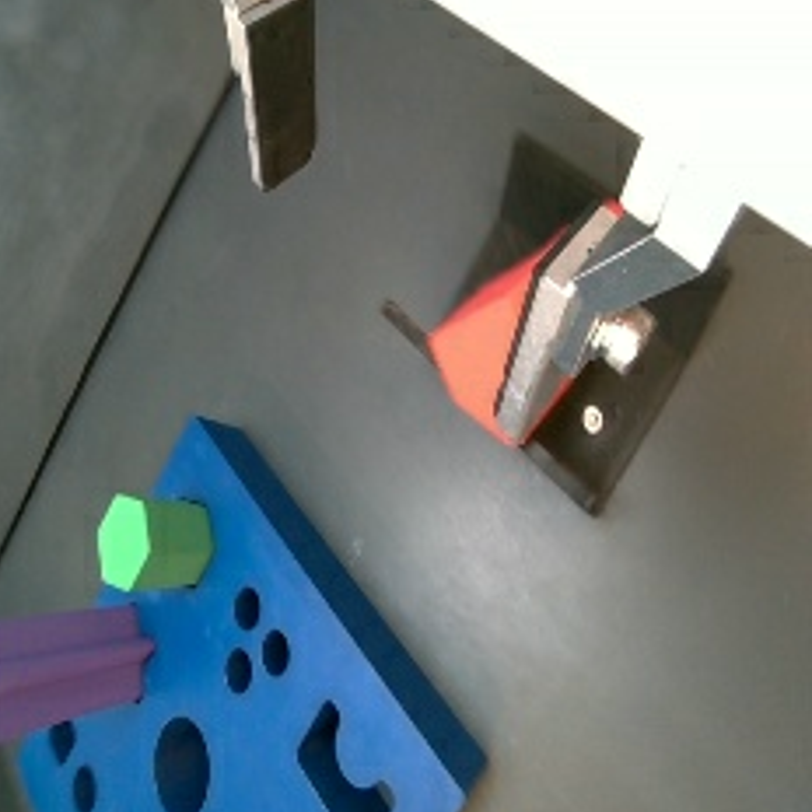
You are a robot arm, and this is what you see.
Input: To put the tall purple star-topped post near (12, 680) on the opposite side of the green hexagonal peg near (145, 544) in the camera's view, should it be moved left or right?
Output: right
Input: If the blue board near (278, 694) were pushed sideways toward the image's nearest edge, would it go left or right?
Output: left
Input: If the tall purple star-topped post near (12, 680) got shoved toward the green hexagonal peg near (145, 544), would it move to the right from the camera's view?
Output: yes
